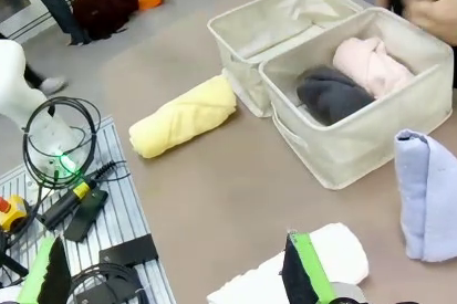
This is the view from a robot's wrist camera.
Can I get the width of the yellow towel @ 207,105? (in millimeters)
Maybe 83 mm.

Estimate the camera's range to the yellow towel @ 207,105. (in millimeters)
Roughly 775 mm.

Give an estimate of the overall length of the yellow towel @ 207,105. (in millimeters)
It measures roughly 220 mm.

